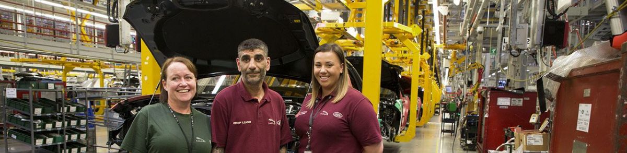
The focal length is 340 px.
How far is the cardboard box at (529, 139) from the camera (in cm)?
339.5
